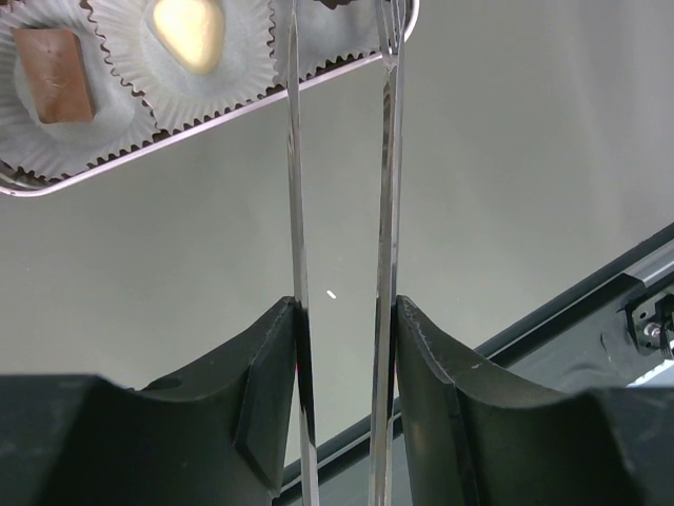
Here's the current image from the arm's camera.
Input: Estimate the camera's range to the spot at pixel 257,410.
Output: 83 millimetres
Input: Can you tell me whether the spot at pixel 637,27 or the spot at pixel 96,141 is closer to the camera?
Output: the spot at pixel 96,141
Input: How far does the spot at pixel 31,229 lie from the point of view of this shot?
Output: 208 millimetres
Input: What's the camera's distance to the spot at pixel 321,193?
Output: 242 millimetres
